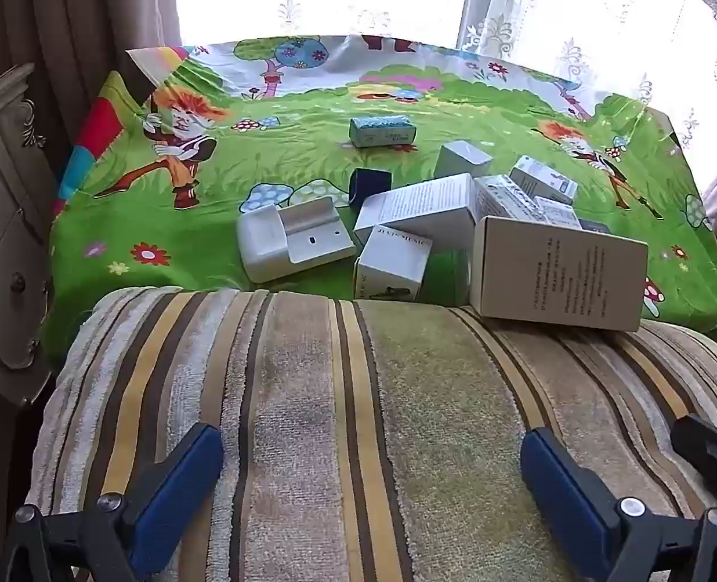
Seen from the camera, the surface at (154, 307) lies at a depth of 16.3 cm.
The image puts the surface at (370, 259) at a depth of 21.8 cm.
From the lens, the surface at (272, 305) is about 17.4 cm away.
Seen from the camera, the surface at (603, 493) lies at a depth of 6.1 cm.
Taking depth into account, the surface at (154, 307) and the surface at (603, 493) are 19.8 cm apart.
Between the surface at (391, 496) and the surface at (171, 406), the one that comes first in depth is the surface at (391, 496).
In camera coordinates, the surface at (167, 543) has a depth of 6.0 cm.
